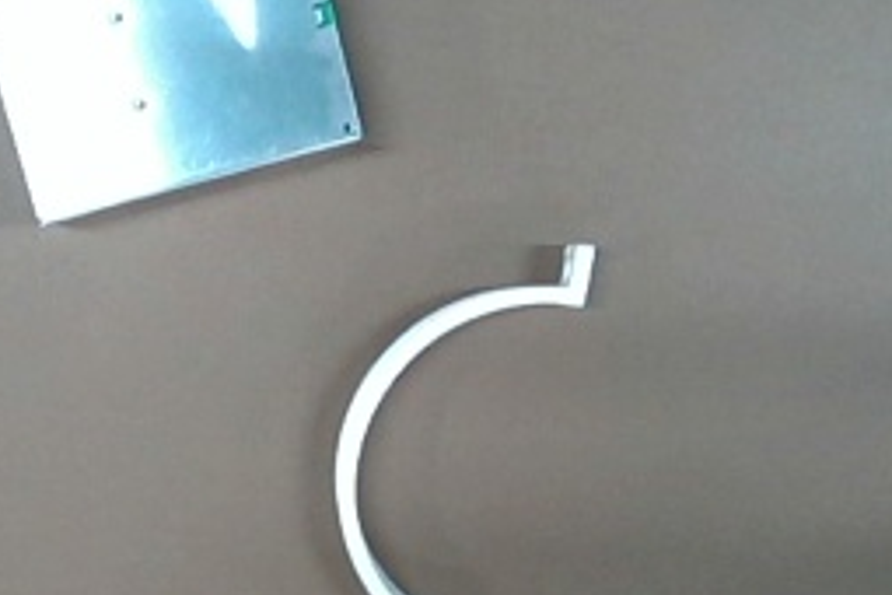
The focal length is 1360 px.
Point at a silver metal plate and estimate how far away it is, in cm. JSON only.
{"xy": [166, 50], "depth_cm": 51.6}
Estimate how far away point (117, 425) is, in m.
0.581
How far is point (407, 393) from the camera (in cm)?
57.9
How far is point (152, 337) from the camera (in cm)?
57.4
